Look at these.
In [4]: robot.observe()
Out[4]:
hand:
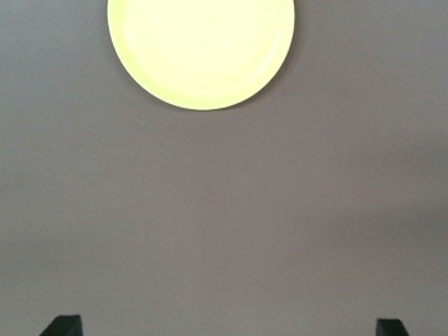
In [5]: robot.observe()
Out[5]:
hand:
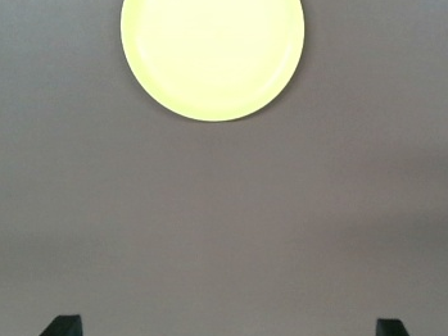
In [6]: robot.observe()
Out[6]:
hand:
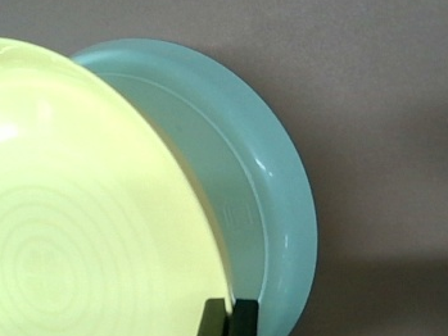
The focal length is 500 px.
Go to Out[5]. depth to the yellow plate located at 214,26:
0.510 m
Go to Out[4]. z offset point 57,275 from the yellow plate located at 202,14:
0.087 m
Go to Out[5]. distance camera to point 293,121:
0.530 m
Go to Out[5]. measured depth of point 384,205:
0.544 m
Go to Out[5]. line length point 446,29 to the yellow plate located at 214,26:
0.241 m
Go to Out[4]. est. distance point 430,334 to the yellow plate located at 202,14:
0.447 m
